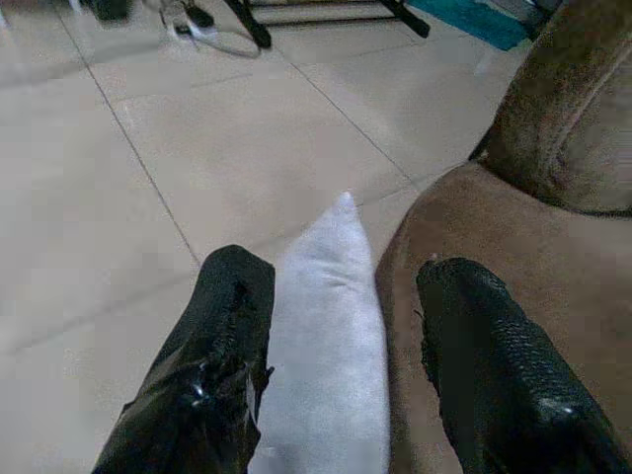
Camera distance of the point at 17,393, in centimeters? Roughly 59.0 cm
Which of the two, the point at 72,71 or the point at 594,154, is further from the camera? The point at 72,71
Compute the norm of the vector from the point at 17,393 to the point at 594,154. Use centimeters. Roughly 80.3 cm
